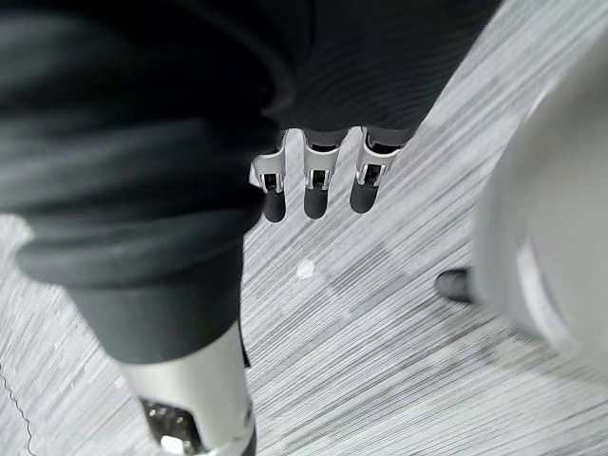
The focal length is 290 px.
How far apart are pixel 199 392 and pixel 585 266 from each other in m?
0.20

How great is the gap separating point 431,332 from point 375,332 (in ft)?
0.37

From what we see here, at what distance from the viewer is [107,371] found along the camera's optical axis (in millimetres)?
1256

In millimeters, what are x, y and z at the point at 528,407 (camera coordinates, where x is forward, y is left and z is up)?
(482, -390, -282)

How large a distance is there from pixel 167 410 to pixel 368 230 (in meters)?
0.59

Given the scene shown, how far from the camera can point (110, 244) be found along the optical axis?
0.135 ft

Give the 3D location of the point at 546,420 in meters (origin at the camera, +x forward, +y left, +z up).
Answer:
(0.469, -0.412, -0.298)

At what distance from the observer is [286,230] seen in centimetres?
74.4

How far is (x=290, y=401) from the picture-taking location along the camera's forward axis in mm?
736

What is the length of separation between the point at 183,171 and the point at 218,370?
51 mm

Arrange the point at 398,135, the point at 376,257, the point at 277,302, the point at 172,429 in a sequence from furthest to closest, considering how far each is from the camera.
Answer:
the point at 277,302
the point at 376,257
the point at 398,135
the point at 172,429

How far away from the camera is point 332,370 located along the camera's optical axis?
674 mm

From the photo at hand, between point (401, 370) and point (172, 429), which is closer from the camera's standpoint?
point (172, 429)

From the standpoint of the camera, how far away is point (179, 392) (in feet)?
0.22

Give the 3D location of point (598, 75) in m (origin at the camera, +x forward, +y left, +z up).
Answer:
(0.154, -0.166, 0.092)

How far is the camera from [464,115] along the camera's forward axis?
0.53 meters

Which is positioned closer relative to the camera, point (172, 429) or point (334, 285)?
point (172, 429)

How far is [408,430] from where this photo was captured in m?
0.58

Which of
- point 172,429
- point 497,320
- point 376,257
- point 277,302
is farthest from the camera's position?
point 277,302

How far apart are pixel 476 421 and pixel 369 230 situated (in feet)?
1.32

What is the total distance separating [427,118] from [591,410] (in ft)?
1.85

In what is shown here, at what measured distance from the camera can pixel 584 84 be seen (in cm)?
15.9
